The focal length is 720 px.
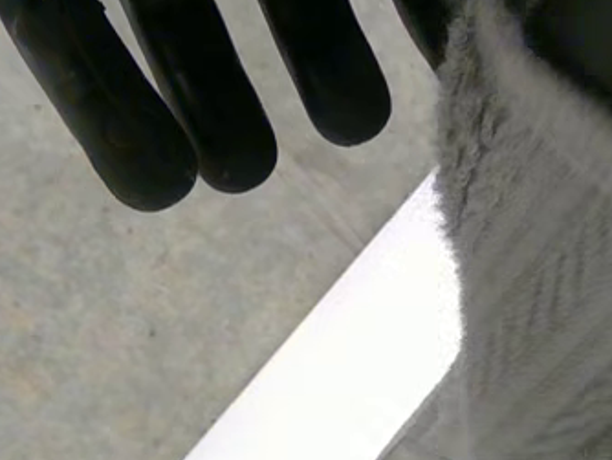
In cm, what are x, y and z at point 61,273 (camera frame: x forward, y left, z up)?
(64.9, 21.4, -3.8)

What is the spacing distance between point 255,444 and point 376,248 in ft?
0.801

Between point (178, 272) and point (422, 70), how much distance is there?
35.4 cm

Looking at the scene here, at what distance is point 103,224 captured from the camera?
26.19 inches

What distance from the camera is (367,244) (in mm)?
760

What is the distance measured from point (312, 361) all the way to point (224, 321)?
11.8 centimetres

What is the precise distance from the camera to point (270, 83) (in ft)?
2.413

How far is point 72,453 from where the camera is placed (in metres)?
0.642

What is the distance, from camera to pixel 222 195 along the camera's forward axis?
0.708 metres

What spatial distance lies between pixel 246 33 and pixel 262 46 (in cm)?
2.1

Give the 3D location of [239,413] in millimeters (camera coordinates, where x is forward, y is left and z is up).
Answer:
(656, 59, -163)

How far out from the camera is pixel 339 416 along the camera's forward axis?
0.500 metres

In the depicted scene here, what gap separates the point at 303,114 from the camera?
0.747 meters

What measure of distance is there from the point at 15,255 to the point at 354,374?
1.032 feet

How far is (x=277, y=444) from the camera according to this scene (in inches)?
21.23

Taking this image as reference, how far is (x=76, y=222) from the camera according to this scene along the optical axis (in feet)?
2.155

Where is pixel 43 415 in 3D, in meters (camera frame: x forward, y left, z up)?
(0.635, 0.224, -0.158)

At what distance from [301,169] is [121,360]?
0.253 m
